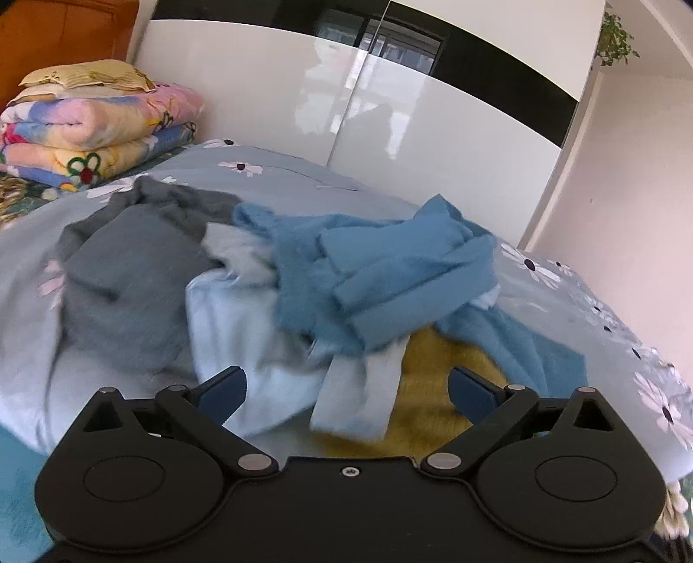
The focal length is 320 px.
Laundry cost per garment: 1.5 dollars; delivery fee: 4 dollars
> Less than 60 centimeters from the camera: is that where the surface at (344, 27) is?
No
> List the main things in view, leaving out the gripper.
Bed, crumpled clothes, folded bedding, wardrobe, plant
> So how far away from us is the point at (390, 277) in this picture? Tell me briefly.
I'd say 26.6 centimeters.
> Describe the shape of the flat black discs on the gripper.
They are round, with a smaller oval outline in the middle.
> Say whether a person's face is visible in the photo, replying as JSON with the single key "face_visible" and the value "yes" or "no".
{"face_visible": "no"}
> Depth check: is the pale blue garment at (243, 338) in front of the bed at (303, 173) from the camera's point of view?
Yes
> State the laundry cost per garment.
1.5 dollars
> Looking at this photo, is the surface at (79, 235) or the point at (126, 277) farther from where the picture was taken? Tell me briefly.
Looks like the surface at (79, 235).
